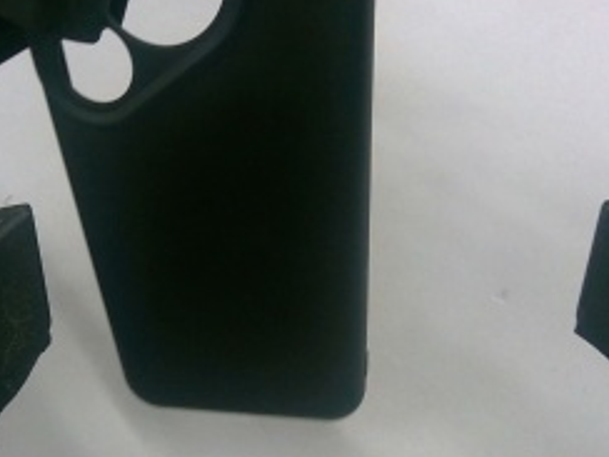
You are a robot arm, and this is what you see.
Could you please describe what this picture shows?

A dark phone case with rounded corners and camera cutouts is seen against a plain, pale surface, with dark gripper parts at the edges of the view.

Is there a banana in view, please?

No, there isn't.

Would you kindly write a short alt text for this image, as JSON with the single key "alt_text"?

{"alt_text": "A dark phone case with camera cutouts over a pale surface, seen between gripper fingers"}

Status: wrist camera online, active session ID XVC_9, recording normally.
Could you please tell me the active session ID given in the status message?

The active session ID is XVC_9.

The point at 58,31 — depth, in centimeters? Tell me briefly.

That's 10.8 cm.

